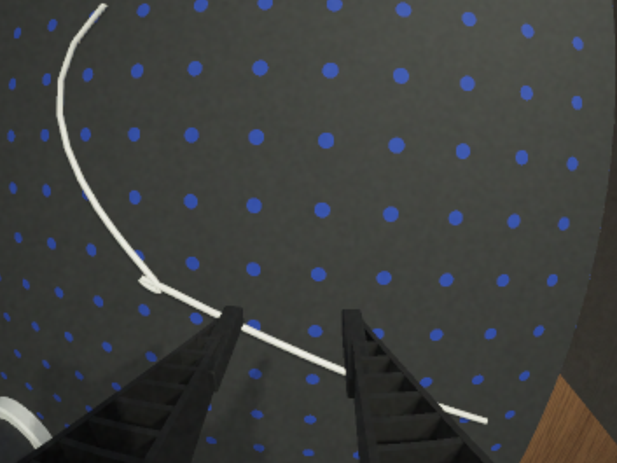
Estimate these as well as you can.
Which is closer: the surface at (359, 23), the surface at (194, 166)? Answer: surface at (359, 23)
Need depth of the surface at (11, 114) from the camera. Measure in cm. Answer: 20.0
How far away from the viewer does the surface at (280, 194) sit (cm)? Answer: 20.2
